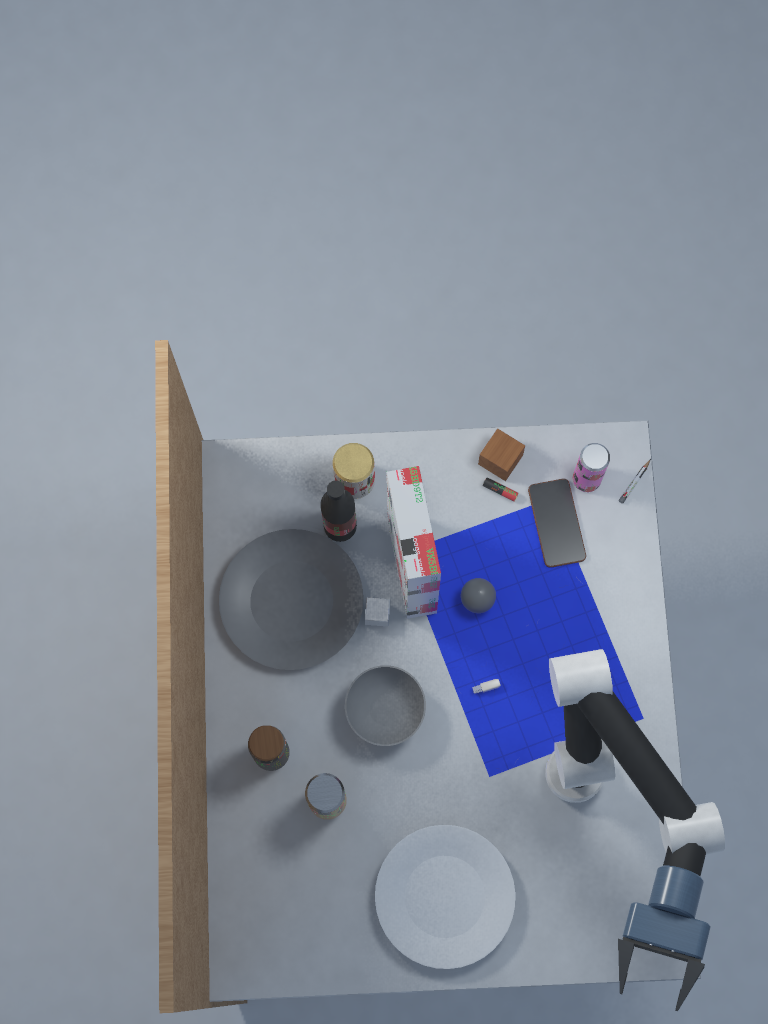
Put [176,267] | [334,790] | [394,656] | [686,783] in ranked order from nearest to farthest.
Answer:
1. [334,790]
2. [394,656]
3. [686,783]
4. [176,267]

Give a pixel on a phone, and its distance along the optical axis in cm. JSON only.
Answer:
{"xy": [557, 523], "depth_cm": 296.4}

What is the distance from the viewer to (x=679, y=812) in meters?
2.53

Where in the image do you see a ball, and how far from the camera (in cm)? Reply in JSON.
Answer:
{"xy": [478, 595], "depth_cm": 287.3}

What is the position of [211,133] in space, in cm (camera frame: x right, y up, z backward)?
(-42.2, 92.5, -400.2)

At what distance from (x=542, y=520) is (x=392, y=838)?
24.73 inches

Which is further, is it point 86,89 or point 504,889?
point 86,89

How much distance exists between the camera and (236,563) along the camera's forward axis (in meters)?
2.94

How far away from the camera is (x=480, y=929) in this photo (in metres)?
2.77

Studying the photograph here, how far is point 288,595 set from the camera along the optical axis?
115.57 inches

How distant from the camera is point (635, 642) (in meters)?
2.91

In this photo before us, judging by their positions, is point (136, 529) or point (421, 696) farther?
point (136, 529)

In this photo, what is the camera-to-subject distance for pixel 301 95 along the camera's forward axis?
13.218 feet

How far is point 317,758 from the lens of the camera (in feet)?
9.38

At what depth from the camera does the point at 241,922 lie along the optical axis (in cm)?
278.2

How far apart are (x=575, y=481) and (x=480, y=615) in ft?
0.98

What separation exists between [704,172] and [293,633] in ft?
5.73

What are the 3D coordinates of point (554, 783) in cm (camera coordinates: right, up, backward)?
(29.2, -46.6, -280.8)

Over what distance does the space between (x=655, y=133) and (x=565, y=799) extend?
73.86 inches
